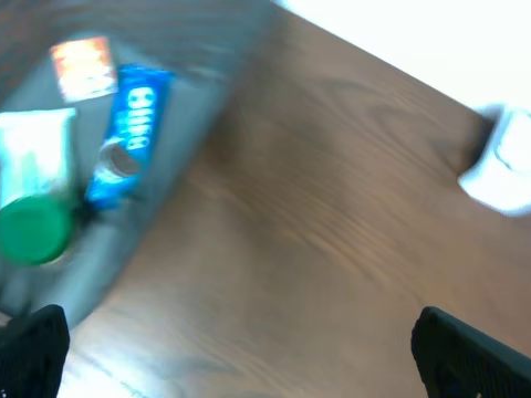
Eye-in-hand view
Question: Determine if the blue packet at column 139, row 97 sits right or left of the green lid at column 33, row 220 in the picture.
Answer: right

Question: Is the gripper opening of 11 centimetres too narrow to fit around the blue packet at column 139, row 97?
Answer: no

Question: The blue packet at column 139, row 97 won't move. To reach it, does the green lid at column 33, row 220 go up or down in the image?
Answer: up

